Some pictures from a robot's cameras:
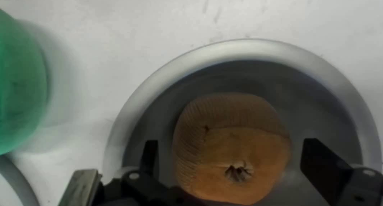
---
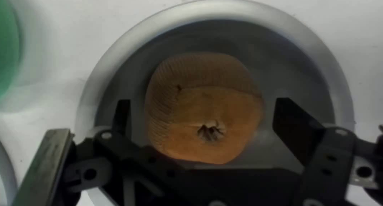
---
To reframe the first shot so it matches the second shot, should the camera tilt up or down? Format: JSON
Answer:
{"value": "down"}
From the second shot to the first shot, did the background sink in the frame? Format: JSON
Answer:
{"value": "yes"}
